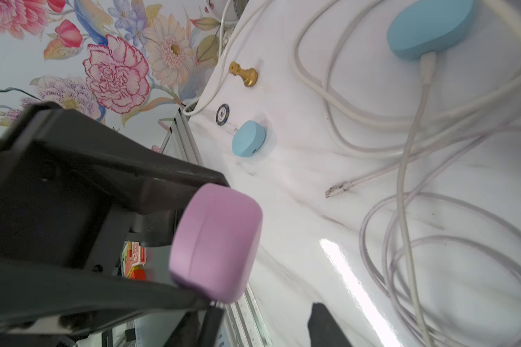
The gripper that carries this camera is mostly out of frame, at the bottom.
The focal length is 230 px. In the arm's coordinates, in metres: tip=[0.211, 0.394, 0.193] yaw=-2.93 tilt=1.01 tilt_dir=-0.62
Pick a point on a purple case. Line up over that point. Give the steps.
Purple case: at (218, 230)
Where the gripper would land: (248, 324)
Gap right in the image ≈ 0.011 m (as if seen from straight overhead; perspective puts the point's pixel left of the landing spot)
Gap up in the image ≈ 0.034 m
Image right, in the arm's axes = (cos(yaw), sin(yaw)) = (cos(-2.93), sin(-2.93)) = (-0.978, -0.210)
Image up, in the arm's axes = (-sin(yaw), cos(yaw)) = (0.210, -0.978)
Move = gap right × image right + gap up × image up = 0.011 × (-0.978, -0.210) + 0.034 × (0.210, -0.978) = (-0.004, -0.036) m
Goal = tip + move = (0.211, 0.394) + (-0.004, -0.036) = (0.207, 0.358) m
Distance to move = √((-0.004)² + (-0.036)²) = 0.036 m
Lined up before the move (within 0.02 m)? 0.036 ≥ 0.02, so no
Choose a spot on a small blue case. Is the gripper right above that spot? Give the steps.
Small blue case: at (251, 134)
Where the gripper would land: (248, 324)
Gap right in the image ≈ -0.157 m
Gap up in the image ≈ 0.184 m
Image right, in the arm's axes = (cos(yaw), sin(yaw)) = (cos(-2.93), sin(-2.93)) = (-0.978, -0.210)
Image up, in the arm's axes = (-sin(yaw), cos(yaw)) = (0.210, -0.978)
Move = gap right × image right + gap up × image up = -0.157 × (-0.978, -0.210) + 0.184 × (0.210, -0.978) = (0.192, -0.147) m
Goal = tip + move = (0.211, 0.394) + (0.192, -0.147) = (0.403, 0.247) m
Distance to move = √(0.192² + (-0.147)²) = 0.242 m
Lined up (within 0.02 m)? 0.242 ≥ 0.02, so no
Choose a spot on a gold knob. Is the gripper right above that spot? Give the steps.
Gold knob: at (248, 74)
Where the gripper would land: (248, 324)
Gap right in the image ≈ -0.170 m
Gap up in the image ≈ 0.290 m
Image right, in the arm's axes = (cos(yaw), sin(yaw)) = (cos(-2.93), sin(-2.93)) = (-0.978, -0.210)
Image up, in the arm's axes = (-sin(yaw), cos(yaw)) = (0.210, -0.978)
Move = gap right × image right + gap up × image up = -0.170 × (-0.978, -0.210) + 0.290 × (0.210, -0.978) = (0.227, -0.248) m
Goal = tip + move = (0.211, 0.394) + (0.227, -0.248) = (0.438, 0.146) m
Distance to move = √(0.227² + (-0.248)²) = 0.336 m
Lined up (within 0.02 m)? 0.336 ≥ 0.02, so no
